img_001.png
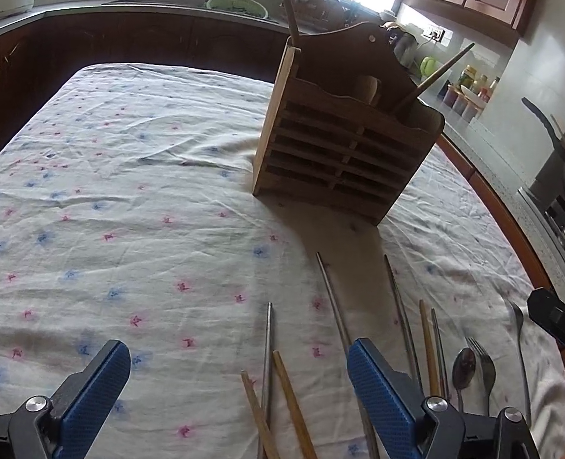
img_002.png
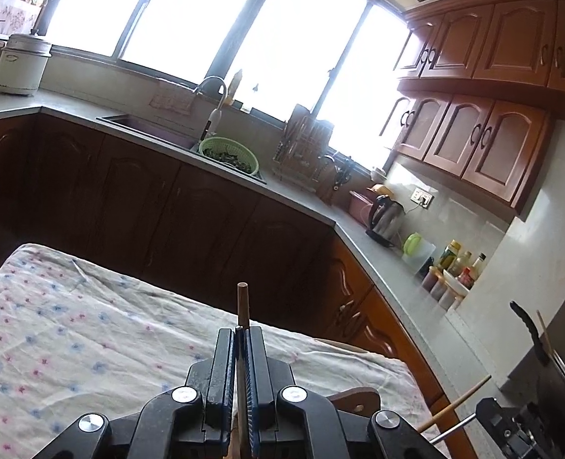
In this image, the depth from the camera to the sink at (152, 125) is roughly 1.480 meters.
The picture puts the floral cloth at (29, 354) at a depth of 0.214 meters.
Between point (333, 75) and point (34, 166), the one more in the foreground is point (34, 166).
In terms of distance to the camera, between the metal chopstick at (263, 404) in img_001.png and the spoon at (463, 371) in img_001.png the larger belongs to the spoon.
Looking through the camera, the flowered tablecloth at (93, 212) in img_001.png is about 0.206 meters away.
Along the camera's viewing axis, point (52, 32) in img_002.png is 1.312 meters out.
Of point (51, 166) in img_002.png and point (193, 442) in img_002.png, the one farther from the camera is point (51, 166) in img_002.png.
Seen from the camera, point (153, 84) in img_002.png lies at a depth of 1.494 meters.
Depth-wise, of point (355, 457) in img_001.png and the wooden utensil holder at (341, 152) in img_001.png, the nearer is point (355, 457) in img_001.png.
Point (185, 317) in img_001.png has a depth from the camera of 0.176 meters.
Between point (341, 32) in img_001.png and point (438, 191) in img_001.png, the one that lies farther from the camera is point (438, 191) in img_001.png.
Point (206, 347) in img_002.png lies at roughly 0.380 meters from the camera.
